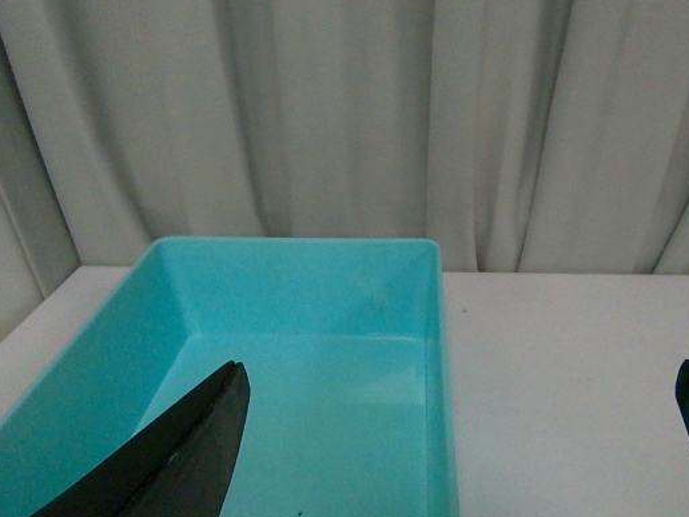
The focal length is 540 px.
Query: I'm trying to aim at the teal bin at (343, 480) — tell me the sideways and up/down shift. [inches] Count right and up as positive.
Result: -2.0, -9.7
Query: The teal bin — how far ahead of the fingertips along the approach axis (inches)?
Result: 6.3
